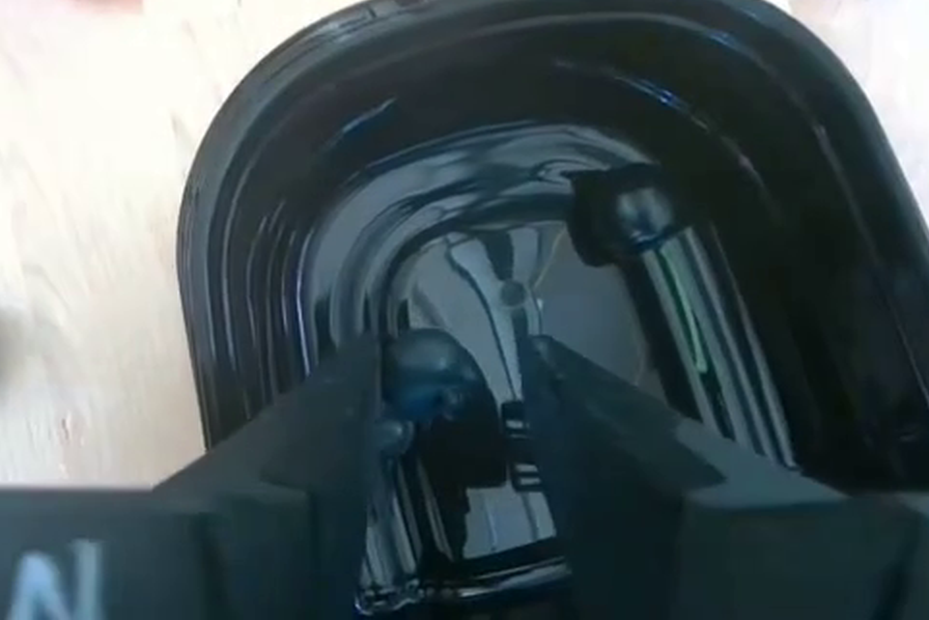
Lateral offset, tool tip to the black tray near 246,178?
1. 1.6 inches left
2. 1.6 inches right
1

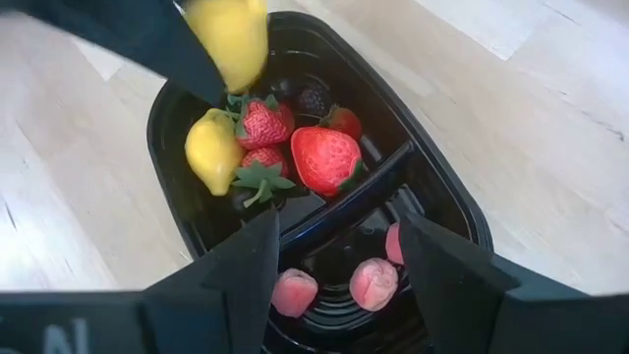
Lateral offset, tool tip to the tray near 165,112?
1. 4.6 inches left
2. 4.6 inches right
1

